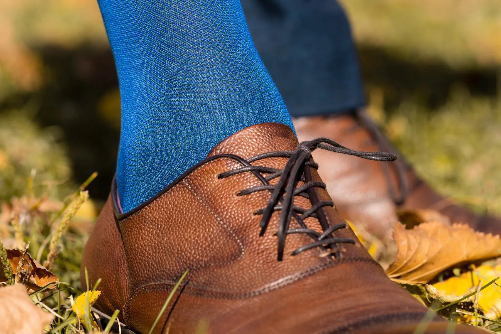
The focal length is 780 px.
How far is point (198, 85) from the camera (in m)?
0.413
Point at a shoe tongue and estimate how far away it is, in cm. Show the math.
Location: (257, 140)
Edges: (209, 152), (295, 134)
Apparent size = sqrt((295 - 209)^2 + (152 - 134)^2) = 88 px
True size: about 4.5 cm
Depth = focal length * true size / apparent size = 780 * 4.5 / 88 = 39.9 cm
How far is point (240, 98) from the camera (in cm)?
41.2
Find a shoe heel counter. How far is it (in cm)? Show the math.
Location: (107, 263)
Edges: (108, 197), (111, 312)
Apparent size = sqrt((111 - 108)^2 + (312 - 197)^2) = 115 px
True size: about 6.4 cm
Depth = focal length * true size / apparent size = 780 * 6.4 / 115 = 43.4 cm
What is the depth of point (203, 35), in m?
0.415
